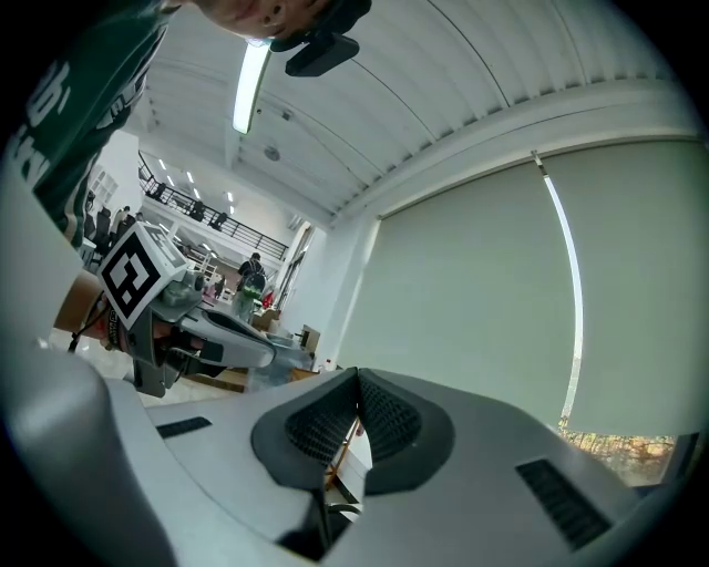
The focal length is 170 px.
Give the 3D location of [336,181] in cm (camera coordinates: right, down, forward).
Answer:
(-32.6, -159.9, 239.7)

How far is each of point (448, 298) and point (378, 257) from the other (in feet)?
3.608

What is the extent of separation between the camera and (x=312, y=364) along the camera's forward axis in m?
1.816

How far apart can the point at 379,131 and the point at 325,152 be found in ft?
2.655

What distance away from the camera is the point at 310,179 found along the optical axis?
97.78 inches

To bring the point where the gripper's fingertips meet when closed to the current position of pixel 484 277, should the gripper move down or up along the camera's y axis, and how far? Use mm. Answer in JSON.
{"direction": "up", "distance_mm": 87}

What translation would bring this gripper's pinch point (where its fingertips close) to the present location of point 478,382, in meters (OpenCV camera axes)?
(0.703, 0.524, 0.647)

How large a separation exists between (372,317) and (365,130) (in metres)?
2.106

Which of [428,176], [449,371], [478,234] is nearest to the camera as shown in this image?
[449,371]

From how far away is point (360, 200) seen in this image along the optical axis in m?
2.429

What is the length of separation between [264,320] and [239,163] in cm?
330.0

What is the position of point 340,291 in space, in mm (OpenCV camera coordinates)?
(-199, 115, 2035)

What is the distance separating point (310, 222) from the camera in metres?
3.146

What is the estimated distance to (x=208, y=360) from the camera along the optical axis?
0.399 feet

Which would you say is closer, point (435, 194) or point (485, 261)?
point (485, 261)

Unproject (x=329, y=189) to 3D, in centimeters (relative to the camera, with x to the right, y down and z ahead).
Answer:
(-46.4, -157.4, 261.8)

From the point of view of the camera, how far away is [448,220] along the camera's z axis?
55.31 inches

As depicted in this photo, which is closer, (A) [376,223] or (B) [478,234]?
(B) [478,234]

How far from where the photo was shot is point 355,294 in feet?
6.979

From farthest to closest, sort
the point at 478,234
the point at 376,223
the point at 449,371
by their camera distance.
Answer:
the point at 376,223 → the point at 478,234 → the point at 449,371

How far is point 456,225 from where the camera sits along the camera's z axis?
1306 mm

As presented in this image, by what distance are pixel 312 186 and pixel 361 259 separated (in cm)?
165.6

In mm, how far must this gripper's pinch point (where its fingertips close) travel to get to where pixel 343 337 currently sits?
1987

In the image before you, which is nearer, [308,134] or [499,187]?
[499,187]

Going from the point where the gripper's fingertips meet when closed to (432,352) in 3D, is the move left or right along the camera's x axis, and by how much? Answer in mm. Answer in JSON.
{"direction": "right", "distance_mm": 541}

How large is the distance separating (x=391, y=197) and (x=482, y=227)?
50.73 inches

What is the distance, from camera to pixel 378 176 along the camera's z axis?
2.114 m
